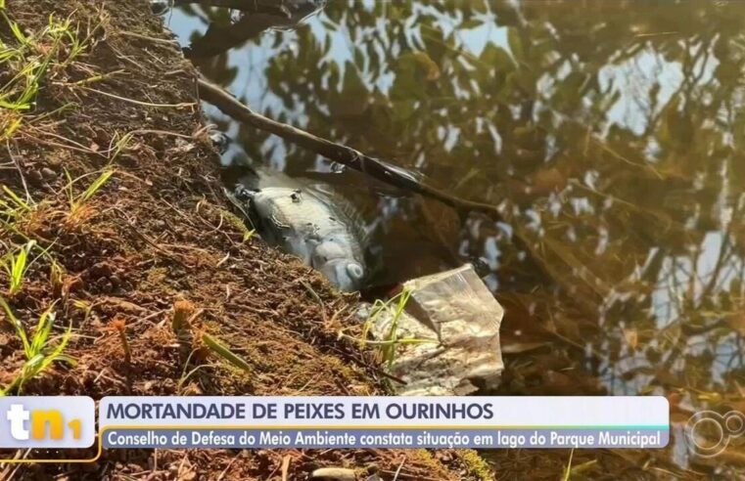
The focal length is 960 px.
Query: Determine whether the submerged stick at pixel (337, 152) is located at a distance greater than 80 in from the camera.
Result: No.
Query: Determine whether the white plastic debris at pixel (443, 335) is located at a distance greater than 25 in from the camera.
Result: Yes.
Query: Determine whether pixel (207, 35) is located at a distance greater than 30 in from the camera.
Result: Yes.
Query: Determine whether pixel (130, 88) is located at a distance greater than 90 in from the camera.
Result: No.
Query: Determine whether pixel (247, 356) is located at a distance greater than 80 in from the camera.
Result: No.
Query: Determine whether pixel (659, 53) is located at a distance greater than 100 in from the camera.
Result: No.
